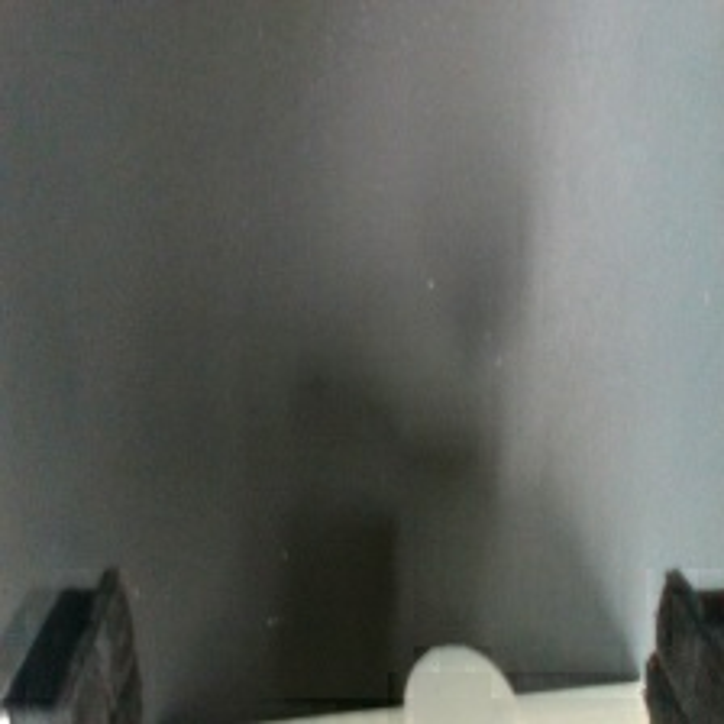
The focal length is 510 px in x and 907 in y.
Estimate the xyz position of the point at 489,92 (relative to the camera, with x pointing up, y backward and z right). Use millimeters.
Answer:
(28, -96, 23)

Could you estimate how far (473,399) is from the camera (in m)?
0.11

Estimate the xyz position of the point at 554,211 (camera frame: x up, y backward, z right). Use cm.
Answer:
(1.6, -10.2, 3.7)

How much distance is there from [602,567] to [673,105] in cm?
6.0

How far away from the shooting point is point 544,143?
0.10 m

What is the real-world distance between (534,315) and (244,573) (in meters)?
0.07

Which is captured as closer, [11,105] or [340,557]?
[11,105]

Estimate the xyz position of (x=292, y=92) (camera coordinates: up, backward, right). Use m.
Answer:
(0.026, -0.091, -0.013)

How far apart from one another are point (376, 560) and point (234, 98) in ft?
0.20

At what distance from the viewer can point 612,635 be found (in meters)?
0.13

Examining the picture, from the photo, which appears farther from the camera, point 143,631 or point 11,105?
point 143,631

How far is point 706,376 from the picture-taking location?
115 millimetres

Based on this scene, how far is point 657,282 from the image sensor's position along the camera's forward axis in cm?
10.9

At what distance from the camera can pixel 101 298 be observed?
0.09 meters

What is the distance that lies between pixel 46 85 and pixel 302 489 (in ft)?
0.20

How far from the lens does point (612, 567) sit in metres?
0.12

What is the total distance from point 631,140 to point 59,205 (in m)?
0.11

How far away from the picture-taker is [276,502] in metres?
0.11

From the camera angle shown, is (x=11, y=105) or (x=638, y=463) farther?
(x=638, y=463)

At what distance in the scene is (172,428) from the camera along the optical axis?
10.1cm
